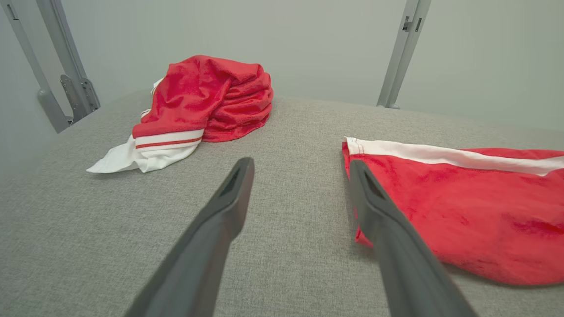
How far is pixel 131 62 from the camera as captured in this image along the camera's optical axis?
720 millimetres

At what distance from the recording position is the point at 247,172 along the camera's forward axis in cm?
9.3

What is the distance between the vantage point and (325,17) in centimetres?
60.9

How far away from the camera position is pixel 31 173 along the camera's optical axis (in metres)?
0.257

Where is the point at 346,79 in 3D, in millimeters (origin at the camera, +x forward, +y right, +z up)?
(700, 192, 235)

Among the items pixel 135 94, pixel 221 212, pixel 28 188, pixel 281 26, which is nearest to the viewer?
pixel 221 212

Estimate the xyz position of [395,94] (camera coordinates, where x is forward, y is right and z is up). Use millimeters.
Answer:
(724, 354, 200)

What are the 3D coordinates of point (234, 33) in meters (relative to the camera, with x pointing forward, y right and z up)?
(0.652, -0.128, 0.341)

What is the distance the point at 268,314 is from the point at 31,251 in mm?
192

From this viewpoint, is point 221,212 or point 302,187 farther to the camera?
point 302,187

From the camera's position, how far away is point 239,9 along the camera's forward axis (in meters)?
0.615

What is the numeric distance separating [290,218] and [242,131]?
147mm

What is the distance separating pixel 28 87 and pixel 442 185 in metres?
0.918

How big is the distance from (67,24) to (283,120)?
756 millimetres

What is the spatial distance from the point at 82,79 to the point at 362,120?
2.814 ft

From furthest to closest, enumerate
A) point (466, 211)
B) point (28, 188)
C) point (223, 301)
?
point (28, 188)
point (466, 211)
point (223, 301)

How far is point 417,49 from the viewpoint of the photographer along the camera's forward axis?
64.7cm

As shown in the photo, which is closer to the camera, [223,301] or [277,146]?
[223,301]

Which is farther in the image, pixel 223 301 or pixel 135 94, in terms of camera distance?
pixel 135 94

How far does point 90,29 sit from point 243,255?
32.59 inches

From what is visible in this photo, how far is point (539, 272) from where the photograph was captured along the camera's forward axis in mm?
167

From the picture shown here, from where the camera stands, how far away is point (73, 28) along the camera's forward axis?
673mm

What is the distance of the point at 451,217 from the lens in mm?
200
